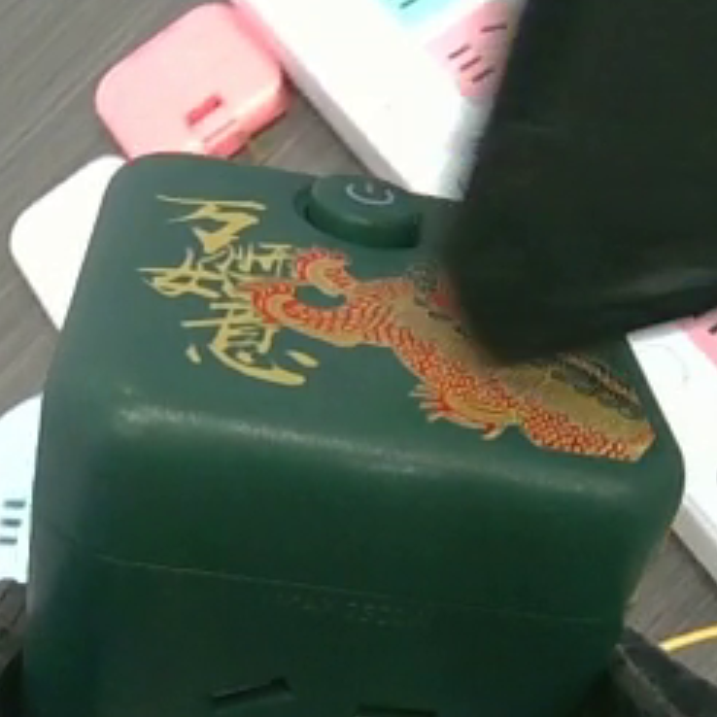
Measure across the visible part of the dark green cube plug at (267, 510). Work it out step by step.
Real size ≈ 5.2 cm
Endpoints: (37, 485), (648, 553)
Size in pixels = √((648 − 37)² + (553 − 485)²) = 615 px
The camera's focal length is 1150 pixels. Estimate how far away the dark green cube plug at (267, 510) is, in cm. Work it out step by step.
Depth = focal length × real size / size in pixels = 1150 × 5.2 / 615 = 9.7 cm
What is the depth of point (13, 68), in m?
0.473
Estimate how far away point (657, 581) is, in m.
0.342
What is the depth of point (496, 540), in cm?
9.6
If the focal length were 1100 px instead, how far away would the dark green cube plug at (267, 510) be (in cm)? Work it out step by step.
Depth = focal length × real size / size in pixels = 1100 × 5.2 / 615 = 9.3 cm
